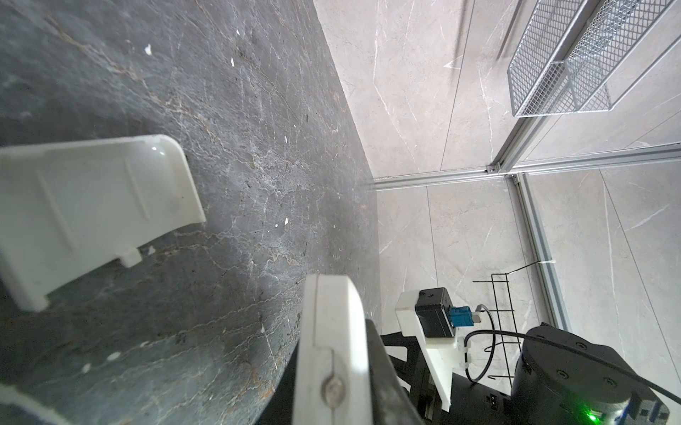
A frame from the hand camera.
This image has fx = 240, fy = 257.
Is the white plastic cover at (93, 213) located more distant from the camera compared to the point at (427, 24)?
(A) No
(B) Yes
A
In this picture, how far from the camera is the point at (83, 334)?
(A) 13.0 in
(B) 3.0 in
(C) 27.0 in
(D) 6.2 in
B
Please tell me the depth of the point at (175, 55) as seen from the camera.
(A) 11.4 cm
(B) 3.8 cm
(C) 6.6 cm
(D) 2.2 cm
A
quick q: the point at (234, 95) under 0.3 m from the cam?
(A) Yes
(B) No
A
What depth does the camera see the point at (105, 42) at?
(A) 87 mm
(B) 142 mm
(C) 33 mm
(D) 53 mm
A
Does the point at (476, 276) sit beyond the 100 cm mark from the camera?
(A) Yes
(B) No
B
